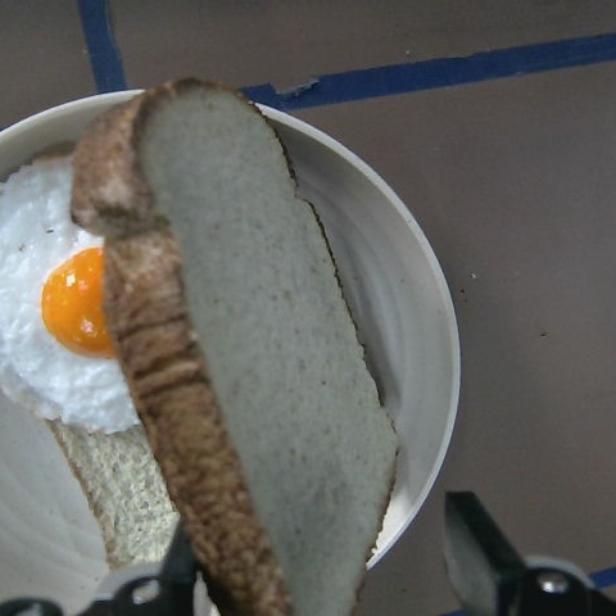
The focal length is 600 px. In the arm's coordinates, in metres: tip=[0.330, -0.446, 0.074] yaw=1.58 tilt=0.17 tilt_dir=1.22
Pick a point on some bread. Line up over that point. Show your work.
Bread: at (270, 430)
Spot straight below the gripper: (328, 522)
Gap right in the picture ≈ -0.019 m
Gap up in the picture ≈ 0.039 m
Picture right, in the arm's axes = (cos(yaw), sin(yaw)) = (cos(1.58), sin(1.58)) = (-0.009, 1.000)
Picture up, in the arm's axes = (-sin(yaw), cos(yaw)) = (-1.000, -0.009)
Move = gap right × picture right + gap up × picture up = -0.019 × (-0.009, 1.000) + 0.039 × (-1.000, -0.009) = (-0.039, -0.019) m
Goal = tip + move = (0.330, -0.446) + (-0.039, -0.019) = (0.291, -0.465) m
Distance to move = √((-0.039)² + (-0.019)²) = 0.043 m
Lined up to begin with (within 0.02 m)? 0.043 ≥ 0.02, so no
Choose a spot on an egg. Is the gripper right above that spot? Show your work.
Egg: at (23, 268)
Spot straight below the gripper: (328, 522)
Gap right in the picture ≈ -0.083 m
Gap up in the picture ≈ 0.067 m
Picture right, in the arm's axes = (cos(yaw), sin(yaw)) = (cos(1.58), sin(1.58)) = (-0.009, 1.000)
Picture up, in the arm's axes = (-sin(yaw), cos(yaw)) = (-1.000, -0.009)
Move = gap right × picture right + gap up × picture up = -0.083 × (-0.009, 1.000) + 0.067 × (-1.000, -0.009) = (-0.066, -0.084) m
Goal = tip + move = (0.330, -0.446) + (-0.066, -0.084) = (0.264, -0.530) m
Distance to move = √((-0.066)² + (-0.084)²) = 0.107 m
Lined up (within 0.02 m)? 0.107 ≥ 0.02, so no
